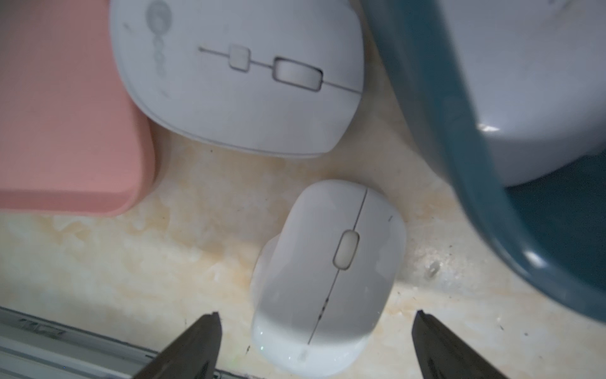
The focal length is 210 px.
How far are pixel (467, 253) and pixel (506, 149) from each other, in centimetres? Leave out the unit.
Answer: 4.7
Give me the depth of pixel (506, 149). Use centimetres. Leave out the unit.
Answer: 8.7
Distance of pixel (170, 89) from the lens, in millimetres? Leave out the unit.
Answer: 72
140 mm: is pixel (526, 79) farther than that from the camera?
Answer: Nope
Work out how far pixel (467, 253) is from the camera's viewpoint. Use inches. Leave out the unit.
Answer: 4.0
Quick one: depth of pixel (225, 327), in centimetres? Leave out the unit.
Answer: 13.8
